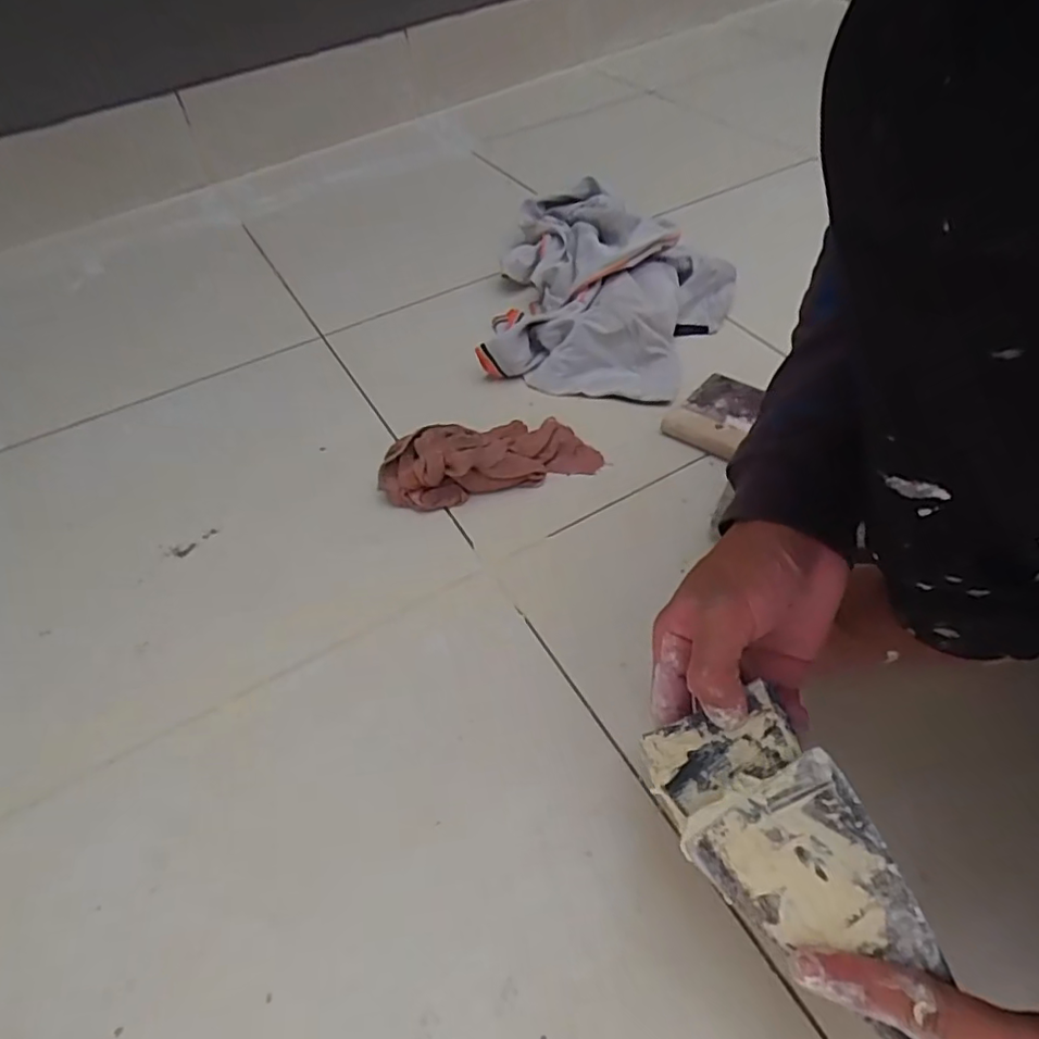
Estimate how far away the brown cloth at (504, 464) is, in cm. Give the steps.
Edge pixels: (380, 491), (585, 443)
True size ≈ 19.0 cm
Size in pixels = sqrt((585 - 380)^2 + (491 - 443)^2) = 211 px
Focal length ≈ 640 px
Depth = focal length * true size / size in pixels = 640 * 19.0 / 211 = 57.6 cm
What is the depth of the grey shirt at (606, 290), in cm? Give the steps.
Edge pixels: (508, 246), (722, 325)
True size ≈ 25.7 cm
Size in pixels = sqrt((722 - 508)^2 + (325 - 246)^2) = 228 px
Depth = focal length * true size / size in pixels = 640 * 25.7 / 228 = 72.1 cm
